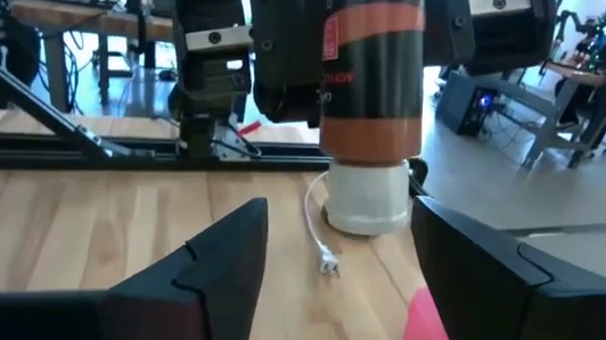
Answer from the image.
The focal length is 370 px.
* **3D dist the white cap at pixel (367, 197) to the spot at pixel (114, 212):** 45.9 cm
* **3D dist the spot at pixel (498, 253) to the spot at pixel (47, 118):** 57.8 cm
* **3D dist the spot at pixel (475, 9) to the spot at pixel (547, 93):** 357.6 cm
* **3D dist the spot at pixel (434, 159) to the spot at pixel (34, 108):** 277.7 cm
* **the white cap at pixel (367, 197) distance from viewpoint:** 11.6 cm
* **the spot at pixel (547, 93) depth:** 307.2 cm
